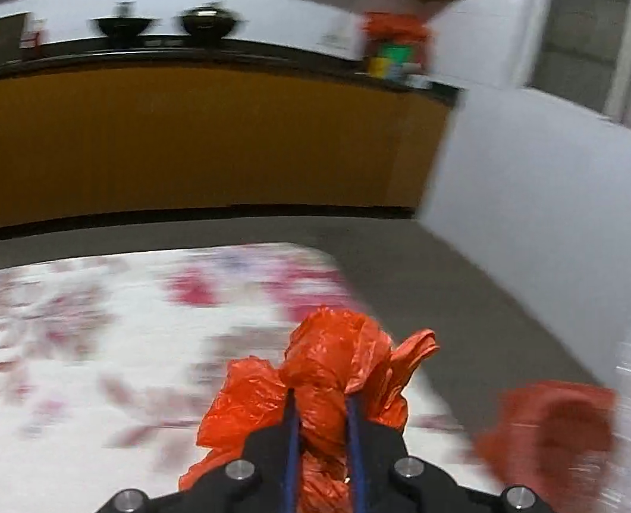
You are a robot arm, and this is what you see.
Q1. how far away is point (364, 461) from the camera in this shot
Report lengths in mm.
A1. 72 millimetres

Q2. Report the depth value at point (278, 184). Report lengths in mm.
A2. 1714 millimetres

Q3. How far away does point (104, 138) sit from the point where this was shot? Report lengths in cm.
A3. 125 centimetres

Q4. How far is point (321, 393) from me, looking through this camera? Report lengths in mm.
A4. 102 millimetres

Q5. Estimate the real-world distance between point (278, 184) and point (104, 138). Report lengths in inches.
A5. 33 inches

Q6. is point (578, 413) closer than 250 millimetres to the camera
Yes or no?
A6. no

